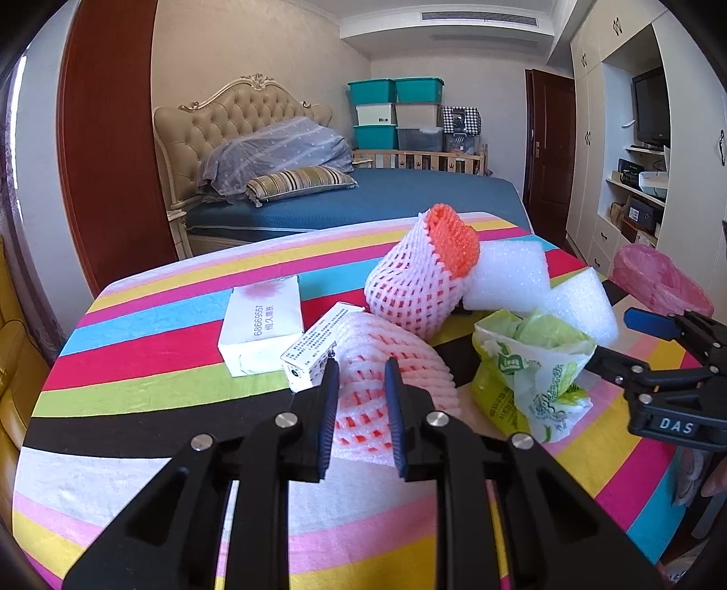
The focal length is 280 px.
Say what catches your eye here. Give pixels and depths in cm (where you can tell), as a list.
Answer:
- bed [364, 195]: 128.5 cm
- striped table [136, 363]: 20.7 cm
- pink foam fruit net [418, 371]

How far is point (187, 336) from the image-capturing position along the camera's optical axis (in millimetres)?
244

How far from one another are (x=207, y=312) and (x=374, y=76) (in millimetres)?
4698

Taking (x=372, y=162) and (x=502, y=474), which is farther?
(x=372, y=162)

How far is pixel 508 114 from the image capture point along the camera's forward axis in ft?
9.438

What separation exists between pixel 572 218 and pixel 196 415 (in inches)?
124.10

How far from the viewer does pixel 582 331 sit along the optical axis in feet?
0.480

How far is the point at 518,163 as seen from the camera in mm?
3204

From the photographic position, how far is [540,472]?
51 millimetres

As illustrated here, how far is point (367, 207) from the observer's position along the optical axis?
1095mm

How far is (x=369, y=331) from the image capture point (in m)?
0.143

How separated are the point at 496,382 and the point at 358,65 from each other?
4522 mm

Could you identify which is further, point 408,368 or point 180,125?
point 180,125

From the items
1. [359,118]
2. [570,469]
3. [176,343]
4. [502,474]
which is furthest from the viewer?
[359,118]

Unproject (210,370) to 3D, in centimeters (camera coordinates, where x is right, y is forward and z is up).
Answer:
(-12.9, 20.7, -6.0)

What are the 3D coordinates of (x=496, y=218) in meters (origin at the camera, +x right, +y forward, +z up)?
(0.282, 0.531, 0.172)

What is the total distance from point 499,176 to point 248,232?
362.0 cm

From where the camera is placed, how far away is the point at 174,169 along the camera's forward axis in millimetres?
1414
